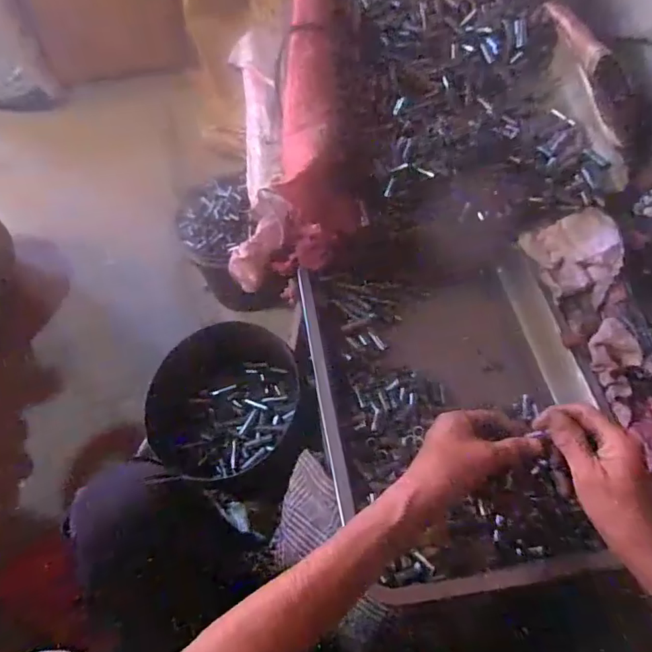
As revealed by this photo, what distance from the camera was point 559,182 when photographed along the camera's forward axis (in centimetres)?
59.9

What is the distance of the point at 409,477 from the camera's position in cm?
37.1

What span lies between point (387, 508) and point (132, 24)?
159.5cm

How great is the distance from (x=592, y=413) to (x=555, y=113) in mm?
473

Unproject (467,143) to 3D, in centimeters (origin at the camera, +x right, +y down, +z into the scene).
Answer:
(16.0, -20.4, 58.7)

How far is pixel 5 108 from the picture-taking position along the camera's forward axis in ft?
4.952

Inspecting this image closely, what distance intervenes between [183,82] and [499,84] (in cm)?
115.8

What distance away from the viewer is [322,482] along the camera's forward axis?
496 mm

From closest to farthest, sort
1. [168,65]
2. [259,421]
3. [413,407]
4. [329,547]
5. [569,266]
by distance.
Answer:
[329,547] < [413,407] < [569,266] < [259,421] < [168,65]

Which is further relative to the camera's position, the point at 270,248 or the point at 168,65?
the point at 168,65

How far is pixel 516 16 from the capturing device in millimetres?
724

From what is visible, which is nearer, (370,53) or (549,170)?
(549,170)

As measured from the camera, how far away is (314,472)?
51.4 centimetres

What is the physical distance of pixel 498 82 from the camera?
72.2 cm

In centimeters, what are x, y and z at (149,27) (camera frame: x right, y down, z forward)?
(-50.5, -84.9, 147.2)

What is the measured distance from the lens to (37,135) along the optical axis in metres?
1.517

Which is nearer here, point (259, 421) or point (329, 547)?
point (329, 547)

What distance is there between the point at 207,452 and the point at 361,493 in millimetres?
332

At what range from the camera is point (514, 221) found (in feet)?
2.005

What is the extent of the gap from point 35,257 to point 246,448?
77.7cm

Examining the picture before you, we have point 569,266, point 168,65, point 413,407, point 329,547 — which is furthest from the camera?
point 168,65

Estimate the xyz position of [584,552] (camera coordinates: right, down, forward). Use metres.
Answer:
(0.222, 0.197, 0.441)

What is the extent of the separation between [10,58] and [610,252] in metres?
1.552
